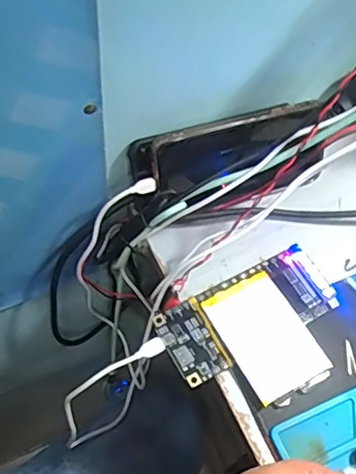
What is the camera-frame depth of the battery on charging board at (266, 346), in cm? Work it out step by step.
Edges: (234, 284), (301, 388)
Physical size across the line of sight ≈ 9.6 cm
Size in the image = sqrt((301 - 234)^2 + (388 - 284)^2) = 124 px
Focal length ≈ 540 px
Depth = focal length * physical size / size in the image = 540 * 9.6 / 124 = 41.8 cm
